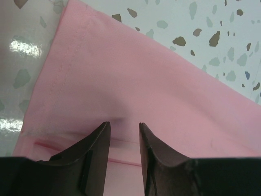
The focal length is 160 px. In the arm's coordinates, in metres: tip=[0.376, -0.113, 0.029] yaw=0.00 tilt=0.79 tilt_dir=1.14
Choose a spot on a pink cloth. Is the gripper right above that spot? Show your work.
Pink cloth: at (134, 73)
Spot straight below the gripper: (117, 120)
Offset right in the picture ~ 0.020 m
Offset up in the picture ~ 0.048 m
Picture right, in the arm's axes = (cos(yaw), sin(yaw)) = (cos(0.00), sin(0.00)) = (1.000, 0.000)
Picture up, in the arm's axes = (-sin(yaw), cos(yaw)) = (0.000, 1.000)
Move = offset right * picture right + offset up * picture up = 0.020 * (1.000, 0.000) + 0.048 * (0.000, 1.000) = (0.020, 0.048) m
New position = tip + move = (0.376, -0.113) + (0.020, 0.048) = (0.396, -0.065) m
Length of the move = sqrt(0.020**2 + 0.048**2) = 0.052 m
Lined up (within 0.02 m)? 0.052 >= 0.02, so no
